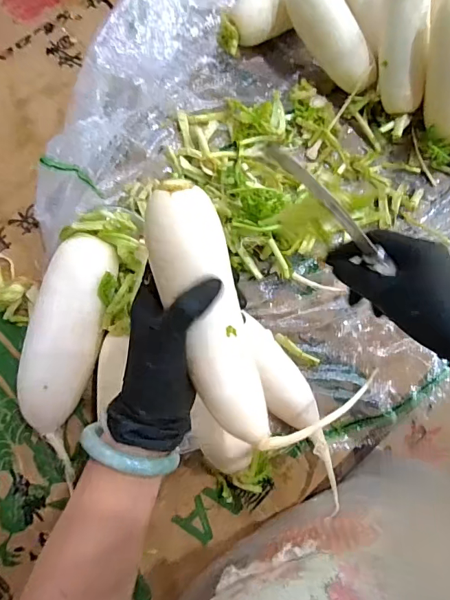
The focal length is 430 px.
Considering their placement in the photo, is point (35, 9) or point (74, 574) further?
point (35, 9)

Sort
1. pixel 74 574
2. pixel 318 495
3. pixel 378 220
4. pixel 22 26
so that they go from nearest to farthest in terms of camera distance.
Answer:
pixel 74 574 → pixel 318 495 → pixel 378 220 → pixel 22 26

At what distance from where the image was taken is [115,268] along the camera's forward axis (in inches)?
18.24

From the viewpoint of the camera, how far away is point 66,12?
0.587 m

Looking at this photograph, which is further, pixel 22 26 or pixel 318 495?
pixel 22 26

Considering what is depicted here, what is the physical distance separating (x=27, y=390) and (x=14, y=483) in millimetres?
124

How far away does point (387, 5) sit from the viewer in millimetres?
451

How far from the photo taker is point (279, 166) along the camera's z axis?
51.1 cm

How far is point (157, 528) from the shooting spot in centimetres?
46.8

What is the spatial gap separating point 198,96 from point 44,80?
0.199m

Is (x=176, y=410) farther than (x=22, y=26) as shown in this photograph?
No

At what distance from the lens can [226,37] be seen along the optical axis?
506 millimetres

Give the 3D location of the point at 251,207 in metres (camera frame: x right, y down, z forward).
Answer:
(0.030, -0.101, 0.460)

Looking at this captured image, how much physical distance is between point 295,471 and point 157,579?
0.561 ft

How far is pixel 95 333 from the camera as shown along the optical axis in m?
0.461

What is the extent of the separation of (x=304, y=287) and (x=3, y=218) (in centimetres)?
37.7

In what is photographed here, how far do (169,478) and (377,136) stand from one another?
467 millimetres

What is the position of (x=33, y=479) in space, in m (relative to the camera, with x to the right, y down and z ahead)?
(-0.201, 0.190, 0.498)

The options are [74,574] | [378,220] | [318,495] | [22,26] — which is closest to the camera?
[74,574]

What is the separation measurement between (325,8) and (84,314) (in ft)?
1.419

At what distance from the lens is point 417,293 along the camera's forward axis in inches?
12.04

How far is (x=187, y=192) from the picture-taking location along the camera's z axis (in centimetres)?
28.2

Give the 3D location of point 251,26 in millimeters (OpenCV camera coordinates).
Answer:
(34, -337, 509)
